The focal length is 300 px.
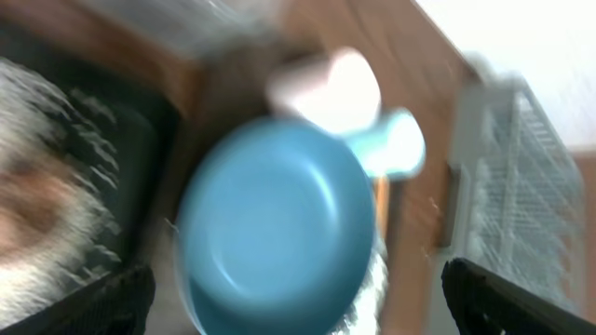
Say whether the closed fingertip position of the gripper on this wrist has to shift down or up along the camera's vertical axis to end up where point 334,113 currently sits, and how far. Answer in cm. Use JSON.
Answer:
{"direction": "up", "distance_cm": 8.0}

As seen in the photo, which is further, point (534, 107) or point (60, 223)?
point (534, 107)

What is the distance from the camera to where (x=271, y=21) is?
31.0 cm

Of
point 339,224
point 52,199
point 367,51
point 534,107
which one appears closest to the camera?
point 52,199

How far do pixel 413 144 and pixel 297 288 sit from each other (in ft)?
0.62

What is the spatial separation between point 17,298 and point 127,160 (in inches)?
4.04

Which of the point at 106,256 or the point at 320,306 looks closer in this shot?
the point at 106,256

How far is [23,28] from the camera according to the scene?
188 millimetres

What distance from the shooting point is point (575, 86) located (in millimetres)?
594

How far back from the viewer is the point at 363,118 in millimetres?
269

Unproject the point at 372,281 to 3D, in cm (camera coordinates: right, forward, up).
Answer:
(9.4, 39.4, -14.8)

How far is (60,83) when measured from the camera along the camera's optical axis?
0.648 ft

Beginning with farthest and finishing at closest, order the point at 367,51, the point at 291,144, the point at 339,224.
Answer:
the point at 367,51 > the point at 339,224 > the point at 291,144

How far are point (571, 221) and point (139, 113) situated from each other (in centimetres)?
99.4

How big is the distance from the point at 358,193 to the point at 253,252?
122 mm

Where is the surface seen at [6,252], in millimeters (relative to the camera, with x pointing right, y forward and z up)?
(-160, 163, -46)

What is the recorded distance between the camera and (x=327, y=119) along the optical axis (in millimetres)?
265

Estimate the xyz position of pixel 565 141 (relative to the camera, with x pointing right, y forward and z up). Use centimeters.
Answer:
(71.5, 80.7, 7.2)

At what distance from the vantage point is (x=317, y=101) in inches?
10.28

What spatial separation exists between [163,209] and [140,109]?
7.8cm

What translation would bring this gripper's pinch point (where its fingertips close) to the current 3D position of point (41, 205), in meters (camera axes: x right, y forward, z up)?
(-0.150, 0.078, 0.012)

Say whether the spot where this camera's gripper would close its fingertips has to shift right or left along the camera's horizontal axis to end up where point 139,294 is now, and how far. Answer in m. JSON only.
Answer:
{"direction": "left", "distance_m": 0.045}

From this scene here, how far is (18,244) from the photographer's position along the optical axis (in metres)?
0.17

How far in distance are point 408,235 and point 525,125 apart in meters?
0.38

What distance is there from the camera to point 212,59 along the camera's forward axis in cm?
26.7

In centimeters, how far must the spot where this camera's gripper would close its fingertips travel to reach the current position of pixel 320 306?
23.3

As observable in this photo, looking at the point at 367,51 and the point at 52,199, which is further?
the point at 367,51
